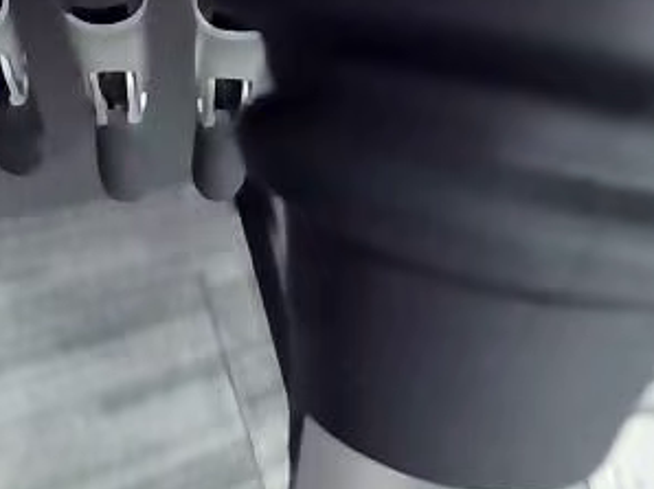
Q: What depth would a depth sensor at the camera report for the spot at pixel [264, 117], in cm? A rough figure will do.
A: 7 cm
Q: What depth would a depth sensor at the camera report for the spot at pixel [227, 351], in cm? A rough figure will do.
A: 74 cm
Q: What depth would a depth sensor at the camera report for the spot at pixel [213, 172], in cm? A rough figure will do.
A: 16 cm
Q: What depth would a depth sensor at the camera report for the spot at pixel [600, 481], in cm? A rough figure will do.
A: 56 cm
Q: What depth would a depth sensor at the camera report for the spot at pixel [271, 415], in cm? A rough figure will do.
A: 77 cm
Q: What depth would a depth sensor at the camera report for the spot at pixel [36, 312], in cm? A rough figure will do.
A: 60 cm
Q: Give me the range from the camera to the spot at pixel [354, 347]. (Unit: cm) A rough figure will do.
A: 6 cm
